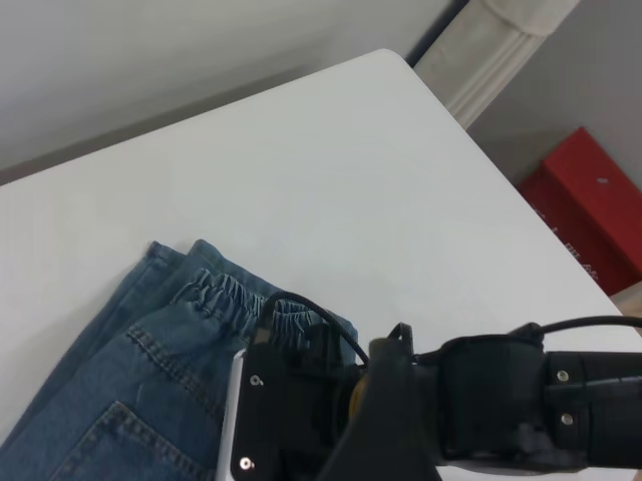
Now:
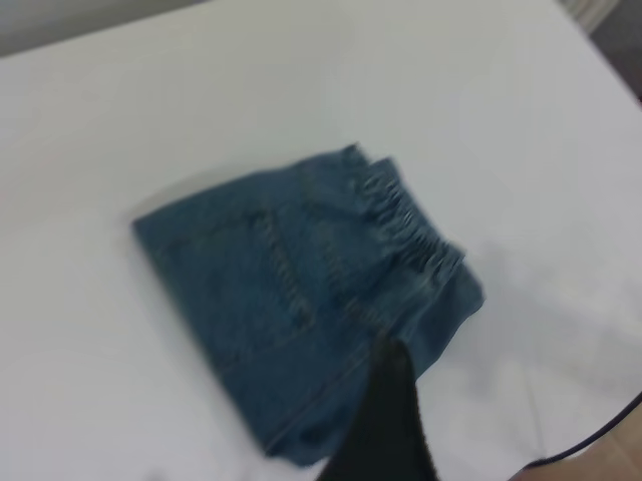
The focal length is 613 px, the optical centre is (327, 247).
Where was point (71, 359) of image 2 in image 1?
out of view
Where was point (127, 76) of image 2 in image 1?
[9, 249]
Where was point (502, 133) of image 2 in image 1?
[427, 269]
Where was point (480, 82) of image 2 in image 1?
[399, 216]
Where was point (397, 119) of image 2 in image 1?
[323, 265]
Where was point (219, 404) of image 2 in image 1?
out of view
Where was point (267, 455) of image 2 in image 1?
out of view
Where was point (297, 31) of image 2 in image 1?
[206, 176]
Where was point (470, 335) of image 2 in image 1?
out of view
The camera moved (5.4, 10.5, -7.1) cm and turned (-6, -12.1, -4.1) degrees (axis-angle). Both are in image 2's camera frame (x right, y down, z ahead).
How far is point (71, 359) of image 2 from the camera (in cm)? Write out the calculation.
Match in image 1: out of view, so can't triangulate
Depth by eye ≈ 52.0 cm
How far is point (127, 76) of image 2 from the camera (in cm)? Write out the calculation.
Match in image 1: (9, 249)
Lens distortion: small
Corrected for the turn = (9, 249) rotated by (6, 12.1, 4.1) degrees = (160, 170)
Parallax in y = 170 − 76 = 94 px
Pixels from centre = 170 − 247 = -77 px
Depth = (focal length × move down − pixels from centre × move ahead) ÷ parallax = (613 × 10.5 − (-77) × (-7.1)) ÷ 94 = (6436.5 − 546.7) ÷ 94 = 5889.8 ÷ 94 = 62.7 cm
